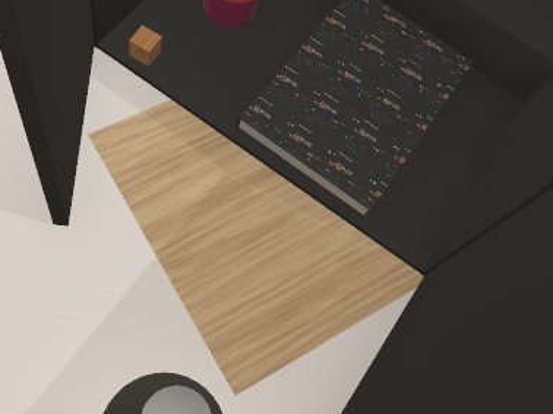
What's the range from the camera to the surface at <370, 293>? Use a full sentence.
In camera coordinates, the surface at <370, 293> has a depth of 626 millimetres.

For this image, is the block located at <145, 46> less than 300 millimetres away from the camera?
No.

How far is the surface at <300, 148> from me, looking through this camera? Use a full sentence.
The estimated depth of the surface at <300, 148> from the camera is 645 millimetres.

Estimate how far from the lens the book located at <354, 98> is. Use a full sentence.
The distance between the lens and the book located at <354, 98> is 684 millimetres.

